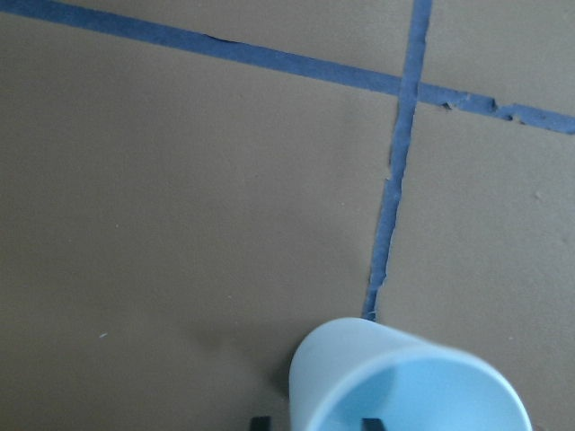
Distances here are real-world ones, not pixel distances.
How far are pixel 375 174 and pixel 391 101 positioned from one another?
1.49 inches

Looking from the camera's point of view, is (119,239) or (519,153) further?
(519,153)

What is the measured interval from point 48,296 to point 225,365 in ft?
0.286

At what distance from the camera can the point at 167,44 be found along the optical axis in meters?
0.197

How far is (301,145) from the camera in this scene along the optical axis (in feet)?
0.676

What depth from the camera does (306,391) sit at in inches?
7.09

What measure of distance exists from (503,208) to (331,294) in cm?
10.2

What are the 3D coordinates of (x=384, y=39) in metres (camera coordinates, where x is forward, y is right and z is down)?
(0.211, 0.049, -0.090)

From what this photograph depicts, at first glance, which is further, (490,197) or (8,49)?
(490,197)

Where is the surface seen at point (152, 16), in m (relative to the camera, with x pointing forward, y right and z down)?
(0.197, -0.064, -0.095)

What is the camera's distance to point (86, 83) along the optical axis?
0.193 metres

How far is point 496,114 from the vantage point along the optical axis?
0.220m

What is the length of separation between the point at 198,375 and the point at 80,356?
0.055 metres

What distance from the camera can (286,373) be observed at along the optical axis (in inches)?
8.07

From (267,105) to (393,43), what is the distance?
0.237 ft

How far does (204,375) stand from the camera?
20.0 cm

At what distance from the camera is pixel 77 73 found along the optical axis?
0.631ft

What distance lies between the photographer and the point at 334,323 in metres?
0.207

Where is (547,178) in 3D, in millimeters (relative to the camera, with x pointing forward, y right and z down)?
(224, 139, -21)

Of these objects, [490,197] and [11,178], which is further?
[490,197]

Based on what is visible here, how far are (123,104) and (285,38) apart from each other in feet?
0.275
